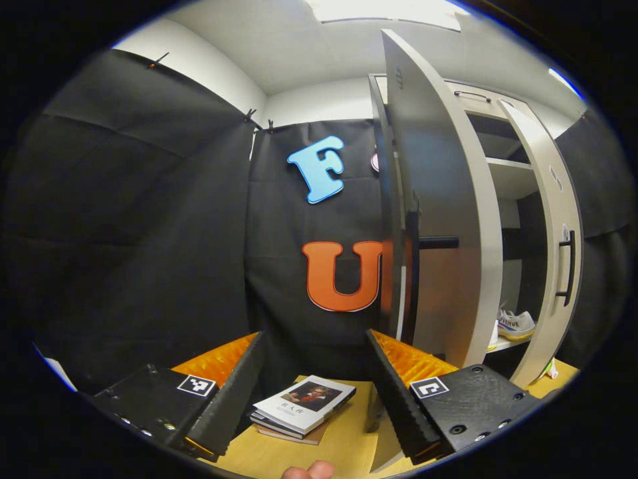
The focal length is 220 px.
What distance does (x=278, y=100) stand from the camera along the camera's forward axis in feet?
4.83

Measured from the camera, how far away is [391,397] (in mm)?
68

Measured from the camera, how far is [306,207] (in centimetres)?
86.0

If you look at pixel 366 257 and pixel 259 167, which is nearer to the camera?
pixel 366 257

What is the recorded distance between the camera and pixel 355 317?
0.73m

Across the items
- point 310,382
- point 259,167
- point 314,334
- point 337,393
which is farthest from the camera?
point 259,167

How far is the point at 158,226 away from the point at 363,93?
1.62 m

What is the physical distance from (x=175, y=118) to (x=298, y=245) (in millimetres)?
743

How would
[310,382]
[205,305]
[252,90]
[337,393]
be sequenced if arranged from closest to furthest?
[337,393] → [310,382] → [205,305] → [252,90]

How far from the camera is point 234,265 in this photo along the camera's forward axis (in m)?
0.76

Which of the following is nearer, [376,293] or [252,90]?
[376,293]

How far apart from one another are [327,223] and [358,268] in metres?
0.23

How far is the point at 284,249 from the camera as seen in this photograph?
31.92 inches

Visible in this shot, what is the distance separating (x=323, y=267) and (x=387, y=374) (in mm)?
703

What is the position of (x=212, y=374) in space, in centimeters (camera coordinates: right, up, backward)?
(-5.4, -7.6, -7.6)

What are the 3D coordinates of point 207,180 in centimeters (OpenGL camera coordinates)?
(-40.8, 24.4, -67.4)

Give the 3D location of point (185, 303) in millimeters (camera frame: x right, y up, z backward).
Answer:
(-427, -227, -550)

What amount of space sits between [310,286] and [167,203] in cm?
59.7

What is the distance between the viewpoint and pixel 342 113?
1.22m

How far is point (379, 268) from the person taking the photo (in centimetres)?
77.1

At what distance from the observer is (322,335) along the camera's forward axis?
73.5cm

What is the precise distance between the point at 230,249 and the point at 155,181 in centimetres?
39.4

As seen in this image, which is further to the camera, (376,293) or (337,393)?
(376,293)
